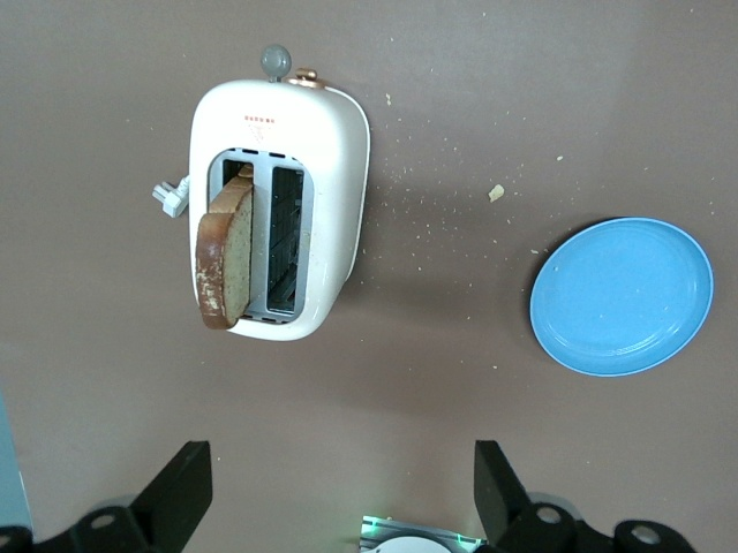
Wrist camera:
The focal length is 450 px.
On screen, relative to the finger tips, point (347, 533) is lower.
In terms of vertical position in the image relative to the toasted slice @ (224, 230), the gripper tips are further down.
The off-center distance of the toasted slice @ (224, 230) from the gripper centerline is 3.7 in left.
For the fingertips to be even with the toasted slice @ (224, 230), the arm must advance 6.1 in.
